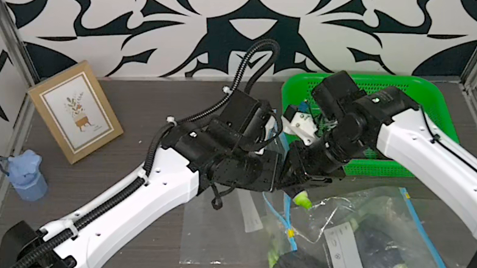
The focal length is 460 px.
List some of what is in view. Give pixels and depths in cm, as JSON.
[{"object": "near clear zip-top bag", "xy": [360, 257], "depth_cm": 84.6}, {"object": "gold framed plant picture", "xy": [74, 104], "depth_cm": 103.5}]
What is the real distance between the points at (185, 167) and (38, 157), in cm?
42.7
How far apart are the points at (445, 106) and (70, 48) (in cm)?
92.5
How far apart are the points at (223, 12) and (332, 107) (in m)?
0.513
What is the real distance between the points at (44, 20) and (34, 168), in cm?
44.7
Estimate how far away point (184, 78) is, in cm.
126.1
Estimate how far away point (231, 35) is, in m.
1.167
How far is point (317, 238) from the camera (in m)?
0.921
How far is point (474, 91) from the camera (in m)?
1.270
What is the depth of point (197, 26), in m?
1.137
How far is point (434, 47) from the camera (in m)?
1.203
